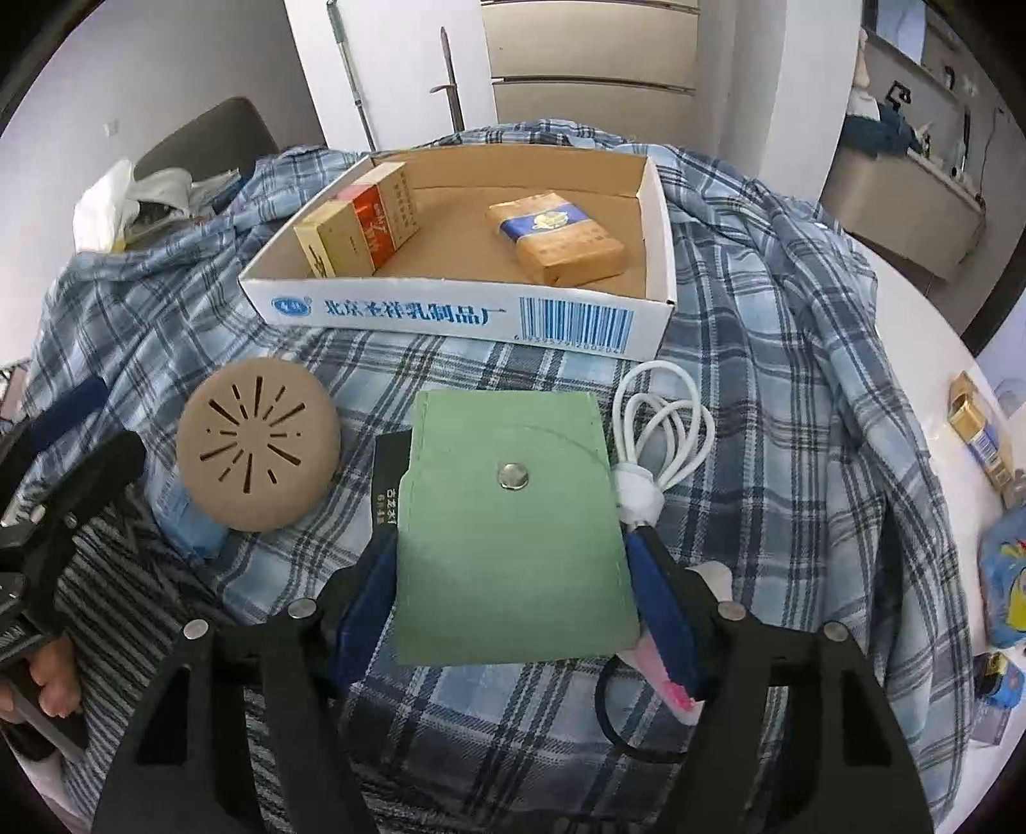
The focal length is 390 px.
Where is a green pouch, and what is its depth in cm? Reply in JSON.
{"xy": [504, 575], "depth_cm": 10.9}
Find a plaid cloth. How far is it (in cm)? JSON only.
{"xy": [817, 491], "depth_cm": 13.8}
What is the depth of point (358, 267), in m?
0.217
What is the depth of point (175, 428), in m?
0.173
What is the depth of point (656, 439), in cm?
16.0
